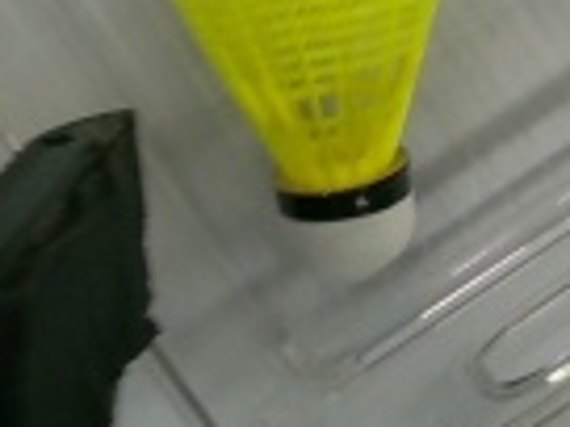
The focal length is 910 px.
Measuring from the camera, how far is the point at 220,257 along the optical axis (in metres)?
0.20

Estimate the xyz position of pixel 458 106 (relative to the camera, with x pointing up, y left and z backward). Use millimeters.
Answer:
(23, -37, -191)

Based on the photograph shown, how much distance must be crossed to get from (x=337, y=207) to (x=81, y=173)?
0.07m

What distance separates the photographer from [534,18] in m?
0.19

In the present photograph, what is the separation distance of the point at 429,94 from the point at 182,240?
0.06 metres

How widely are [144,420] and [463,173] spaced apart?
87 millimetres

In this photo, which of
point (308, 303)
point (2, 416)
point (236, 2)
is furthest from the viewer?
point (308, 303)

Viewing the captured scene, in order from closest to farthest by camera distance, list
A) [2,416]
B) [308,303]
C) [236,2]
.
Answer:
[2,416] < [236,2] < [308,303]

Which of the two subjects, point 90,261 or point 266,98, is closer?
point 90,261

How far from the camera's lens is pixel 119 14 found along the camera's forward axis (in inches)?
7.51

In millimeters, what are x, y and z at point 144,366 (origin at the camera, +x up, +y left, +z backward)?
(-32, 30, -199)

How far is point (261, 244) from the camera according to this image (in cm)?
19.6

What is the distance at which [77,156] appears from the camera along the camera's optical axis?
0.10 meters

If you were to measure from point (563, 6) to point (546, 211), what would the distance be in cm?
4.4

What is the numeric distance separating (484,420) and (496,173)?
54mm

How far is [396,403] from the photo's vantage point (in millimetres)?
199

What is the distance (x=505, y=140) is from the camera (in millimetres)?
192

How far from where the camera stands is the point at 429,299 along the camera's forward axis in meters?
0.20

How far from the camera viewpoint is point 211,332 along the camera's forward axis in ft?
0.65

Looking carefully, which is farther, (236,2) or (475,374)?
(475,374)

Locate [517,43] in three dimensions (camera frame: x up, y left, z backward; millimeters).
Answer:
(36, -50, -189)
